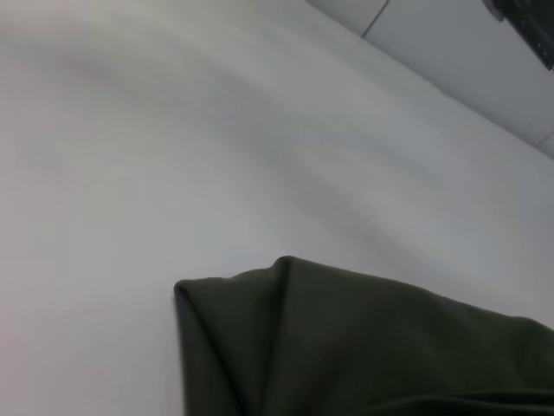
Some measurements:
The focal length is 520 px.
Going by depth from the camera, is the spot at (101, 48) the nearer one relative to the shirt at (294, 337)? Write 1 for yes and 0 for no.
Answer: 0
how far is the shirt at (294, 337) from the spot at (60, 144) in real life
Report lengths in meters. Answer in a sentence.
Answer: Measured in 3D, the distance from the spot at (60, 144) to the shirt at (294, 337) is 0.150 meters.
Can you tell how far the spot at (517, 298) is from the camera, in meters? Answer in a sentence.
Answer: The distance from the camera to the spot at (517, 298) comes out to 0.434 meters.
Depth to the spot at (60, 144), please. Report lengths in meters. Answer in a sentence.
Answer: The spot at (60, 144) lies at roughly 0.262 meters from the camera.
Estimate how far the spot at (101, 48) lies from the spot at (521, 261) in the physical scene. Report lengths in meters. Answer in a sentence.
Answer: Measured in 3D, the distance from the spot at (521, 261) to the spot at (101, 48) is 0.407 meters.
Of the spot at (435, 181) and the spot at (251, 261), which one is farther from the camera? Answer in a sentence.
Answer: Of the spot at (251, 261) and the spot at (435, 181), the camera is farther from the spot at (435, 181).
